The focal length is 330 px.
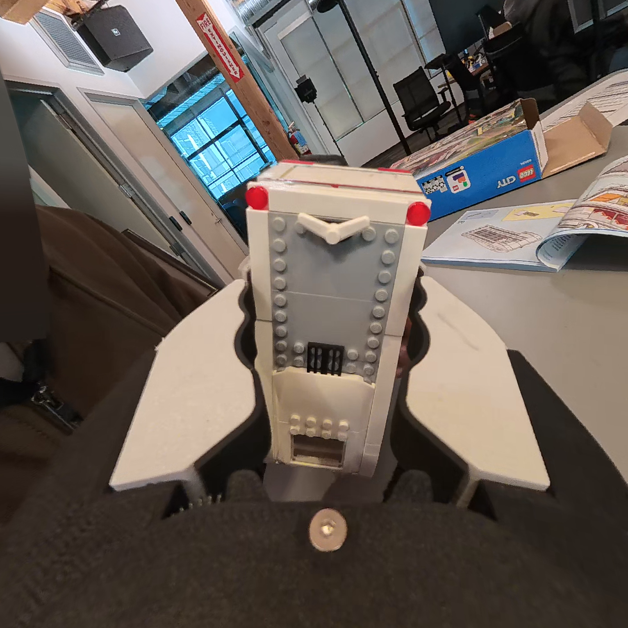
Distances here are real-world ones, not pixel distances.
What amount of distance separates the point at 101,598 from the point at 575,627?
6.0 cm

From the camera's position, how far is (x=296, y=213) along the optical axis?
0.112 m

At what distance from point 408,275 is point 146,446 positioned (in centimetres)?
9.4

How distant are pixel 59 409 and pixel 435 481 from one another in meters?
0.235

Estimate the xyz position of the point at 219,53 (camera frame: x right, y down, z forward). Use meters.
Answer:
(-0.716, -2.014, 2.519)

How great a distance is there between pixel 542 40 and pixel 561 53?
5.04 inches

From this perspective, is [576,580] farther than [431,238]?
No

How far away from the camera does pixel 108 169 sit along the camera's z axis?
9.887 feet

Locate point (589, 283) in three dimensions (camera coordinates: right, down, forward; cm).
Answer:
(23.7, -2.7, 26.6)

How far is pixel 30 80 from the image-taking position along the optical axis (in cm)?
244.0

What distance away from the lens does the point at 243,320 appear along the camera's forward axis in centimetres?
10.3

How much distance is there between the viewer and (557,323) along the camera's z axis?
0.839 feet

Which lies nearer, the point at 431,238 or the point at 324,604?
the point at 324,604

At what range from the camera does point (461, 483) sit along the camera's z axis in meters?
0.063

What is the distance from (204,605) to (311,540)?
1.5 centimetres

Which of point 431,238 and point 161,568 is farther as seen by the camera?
point 431,238

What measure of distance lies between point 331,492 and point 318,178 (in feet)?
0.774

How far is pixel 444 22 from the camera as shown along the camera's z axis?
4558 mm

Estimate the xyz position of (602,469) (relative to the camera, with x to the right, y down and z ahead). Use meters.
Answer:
(0.054, 0.029, 0.059)

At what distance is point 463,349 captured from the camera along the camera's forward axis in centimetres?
8.8

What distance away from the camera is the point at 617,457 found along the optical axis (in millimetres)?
171
